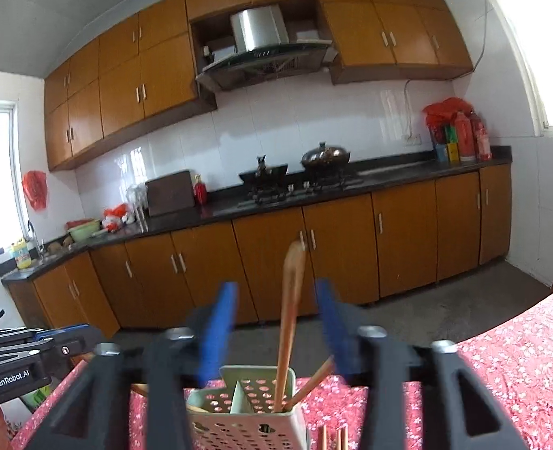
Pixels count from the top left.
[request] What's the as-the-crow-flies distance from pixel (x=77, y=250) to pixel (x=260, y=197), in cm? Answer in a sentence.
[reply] It's about 136cm.
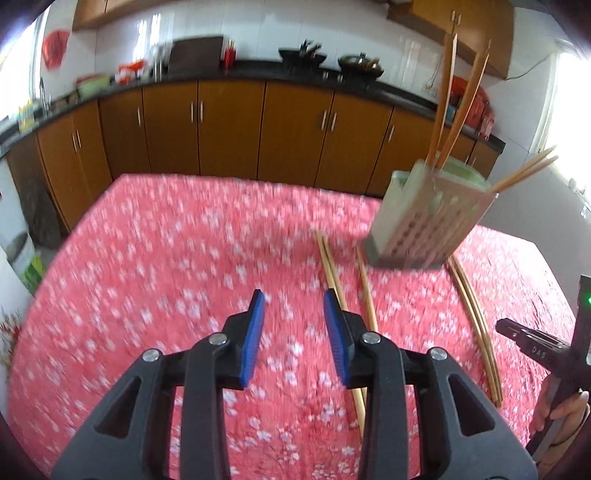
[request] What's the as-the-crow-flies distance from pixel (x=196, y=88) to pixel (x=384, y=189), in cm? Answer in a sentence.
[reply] It's about 141cm.
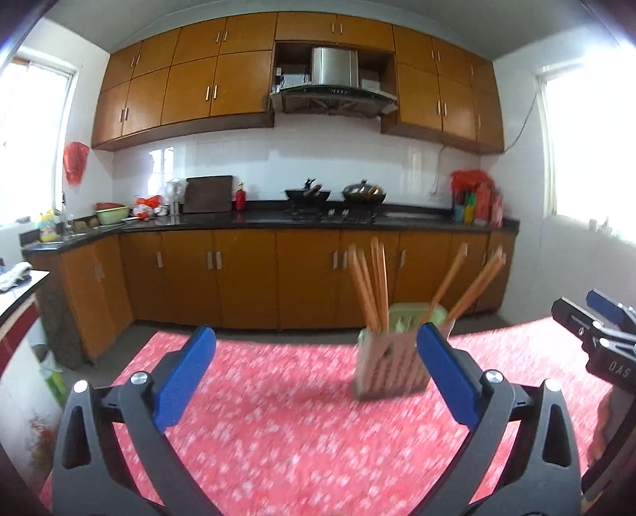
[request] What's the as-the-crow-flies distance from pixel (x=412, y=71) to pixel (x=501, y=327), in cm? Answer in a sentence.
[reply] It's about 218cm.
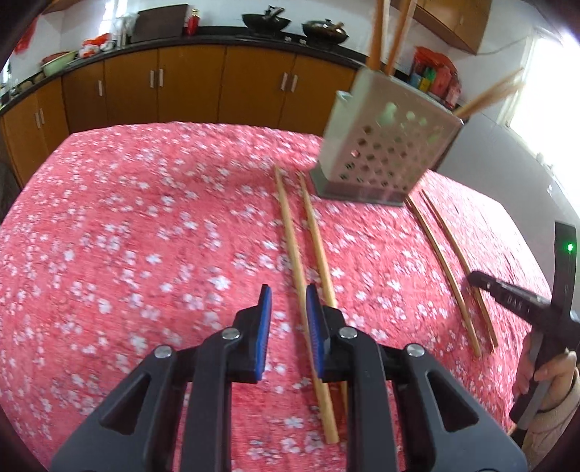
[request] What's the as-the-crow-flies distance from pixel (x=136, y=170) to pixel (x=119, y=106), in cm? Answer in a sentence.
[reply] It's about 131cm.
